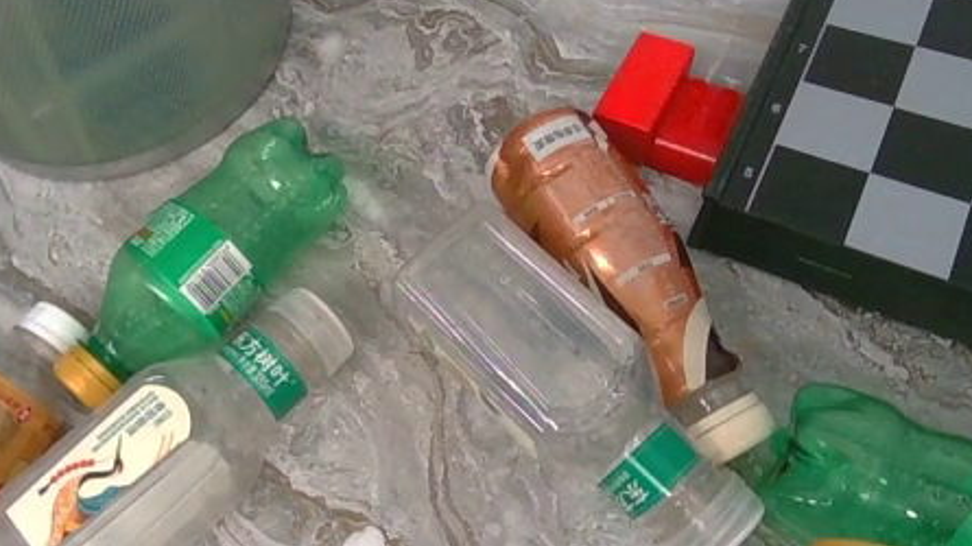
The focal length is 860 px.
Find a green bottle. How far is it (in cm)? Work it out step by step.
Pixel: (184, 278)
Edges: (72, 393), (308, 151)
Apparent size = √((308 - 72)² + (393 - 151)²) = 338 px
Physical size ≈ 15.3 cm
Depth = focal length · physical size / apparent size = 860 · 15.3 / 338 = 38.9 cm
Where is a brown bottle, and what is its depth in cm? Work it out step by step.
Pixel: (564, 184)
Edges: (518, 127), (768, 434)
Apparent size = √((768 - 518)² + (434 - 127)²) = 396 px
Physical size ≈ 16.1 cm
Depth = focal length · physical size / apparent size = 860 · 16.1 / 396 = 35.0 cm
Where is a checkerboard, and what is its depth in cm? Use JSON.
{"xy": [890, 169], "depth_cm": 36.6}
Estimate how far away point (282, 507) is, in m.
0.372
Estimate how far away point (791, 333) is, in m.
0.378
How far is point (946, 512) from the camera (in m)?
0.282
